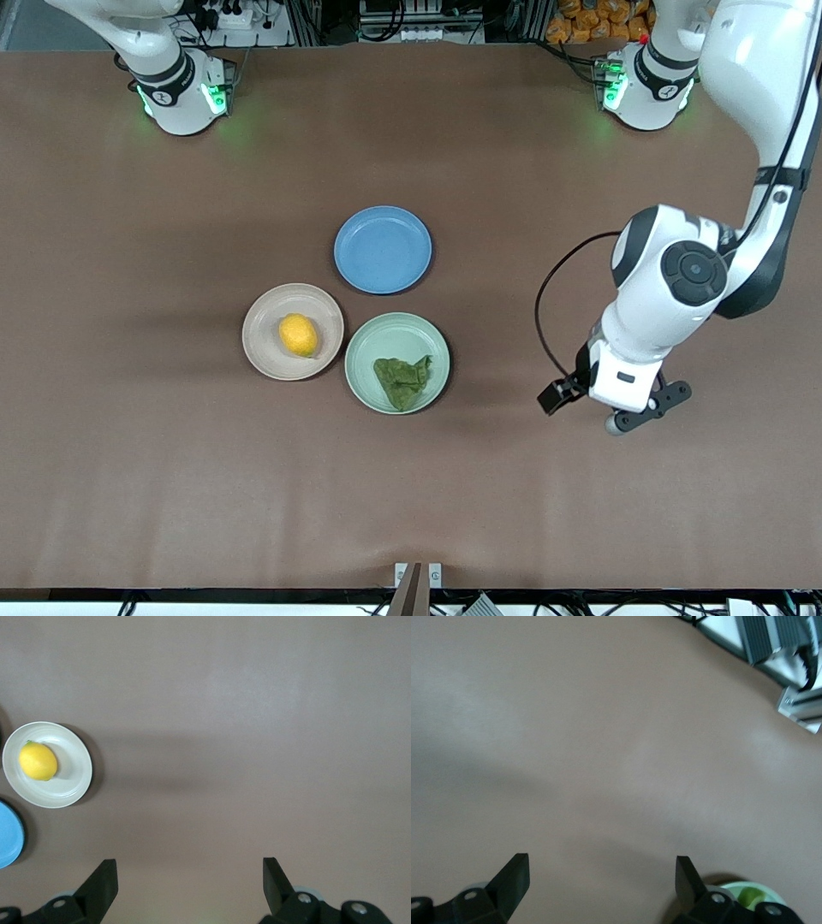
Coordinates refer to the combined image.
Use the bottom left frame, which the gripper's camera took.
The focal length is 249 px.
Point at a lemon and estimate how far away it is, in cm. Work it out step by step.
Location: (39, 760)
Edge pixels: (25, 774), (50, 749)
Apparent size = √((50 − 25)² + (774 − 749)²) = 35 px
True size ≈ 7.1 cm
Depth = focal length × true size ÷ apparent size = 249 × 7.1 ÷ 35 = 50.5 cm
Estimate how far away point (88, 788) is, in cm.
59.0
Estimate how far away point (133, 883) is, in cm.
64.6
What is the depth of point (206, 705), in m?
0.542
